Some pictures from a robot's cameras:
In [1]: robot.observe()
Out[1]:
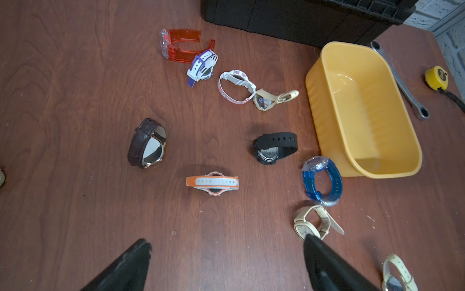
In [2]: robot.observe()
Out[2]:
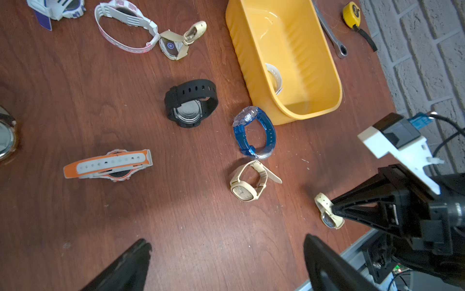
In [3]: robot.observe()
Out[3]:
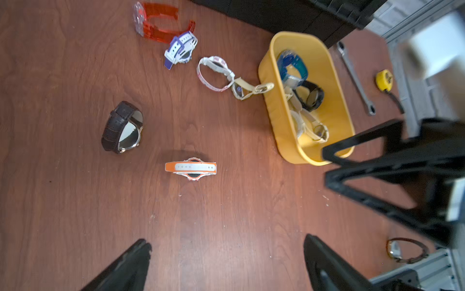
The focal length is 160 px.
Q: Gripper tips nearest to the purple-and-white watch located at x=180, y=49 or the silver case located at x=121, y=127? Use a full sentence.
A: Considering the purple-and-white watch located at x=180, y=49 and the silver case located at x=121, y=127, the one nearest the gripper tips turns out to be the silver case.
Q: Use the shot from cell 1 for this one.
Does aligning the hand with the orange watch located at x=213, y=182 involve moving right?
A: Nope.
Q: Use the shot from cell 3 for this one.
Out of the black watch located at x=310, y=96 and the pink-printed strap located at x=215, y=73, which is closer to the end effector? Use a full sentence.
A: From the fingertips, the nearer of the black watch located at x=310, y=96 and the pink-printed strap located at x=215, y=73 is the pink-printed strap.
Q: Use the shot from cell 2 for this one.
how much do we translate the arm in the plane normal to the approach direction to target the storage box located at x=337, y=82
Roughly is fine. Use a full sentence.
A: The sideways and vertical offset from the gripper's axis to the storage box located at x=337, y=82 is 195mm to the right and 54mm up.
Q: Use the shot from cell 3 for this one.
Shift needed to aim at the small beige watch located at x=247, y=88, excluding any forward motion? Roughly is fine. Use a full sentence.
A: For a straight-on approach to the small beige watch located at x=247, y=88, shift the end effector 34mm to the right and 43mm up.
